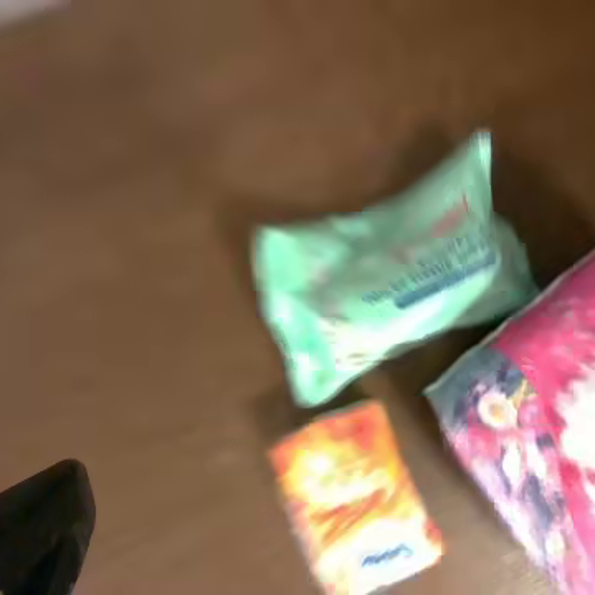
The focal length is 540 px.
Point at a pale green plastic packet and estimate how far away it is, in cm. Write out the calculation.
Pixel: (382, 275)
Edges: (269, 325), (504, 222)
Span in the image = √((504 - 269)² + (325 - 222)²) = 257 px
Actual span ≈ 11.1 cm
Distance = focal length · actual span / span in the image = 540 · 11.1 / 257 = 23.3 cm
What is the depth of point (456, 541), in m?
0.253
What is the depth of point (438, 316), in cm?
22.4
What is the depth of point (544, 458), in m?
0.197
